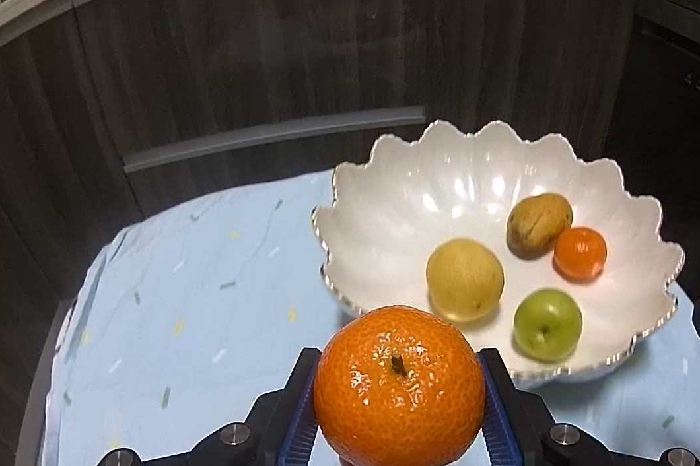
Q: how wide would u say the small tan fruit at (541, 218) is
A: 45 mm.
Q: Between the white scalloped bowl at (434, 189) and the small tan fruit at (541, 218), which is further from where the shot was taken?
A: The white scalloped bowl.
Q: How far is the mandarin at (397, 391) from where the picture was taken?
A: 88 mm.
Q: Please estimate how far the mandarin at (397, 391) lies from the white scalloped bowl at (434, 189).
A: 320 mm.
